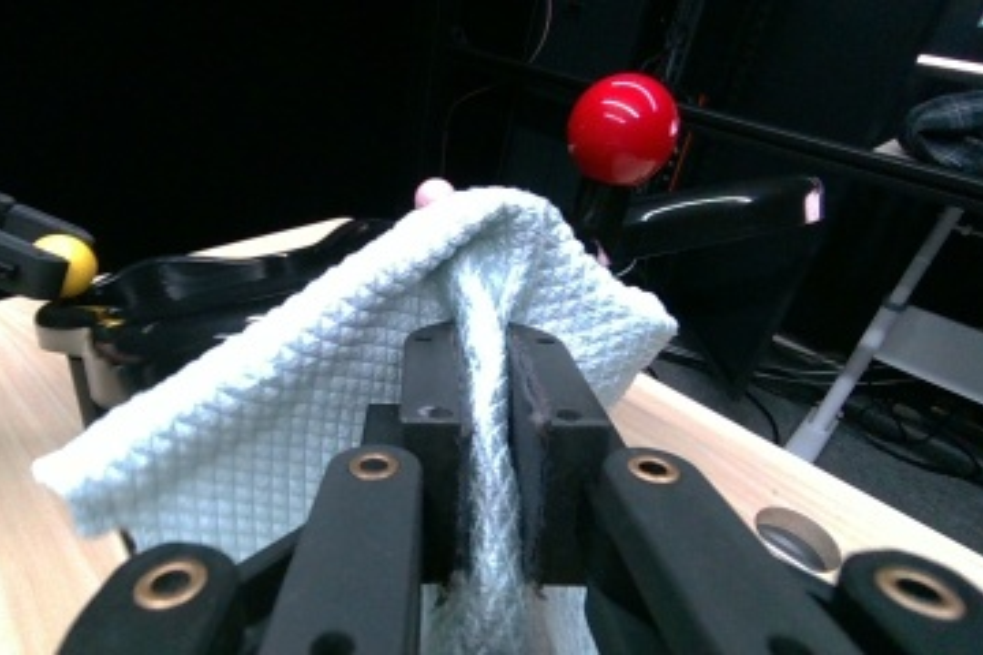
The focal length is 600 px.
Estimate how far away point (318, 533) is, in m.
0.058
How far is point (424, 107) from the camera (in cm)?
136.4
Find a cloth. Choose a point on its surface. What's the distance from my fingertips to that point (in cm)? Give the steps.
Where the fingertips would meet: pixel (466, 362), depth ≈ 11.2 cm
Cloth: pixel (948, 137), depth ≈ 86.7 cm
Ahead = object depth − fingertip depth = 86.7 − 11.2 = 75.5 cm
Right of the fingertips ≈ 76.8 cm
Down from the fingertips ≈ -28.5 cm
Straight-line distance = √(ahead² + right² + down²) = √(75.5² + 76.8² + (-28.5)²) = 111.4 cm
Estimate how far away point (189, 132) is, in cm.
105.1
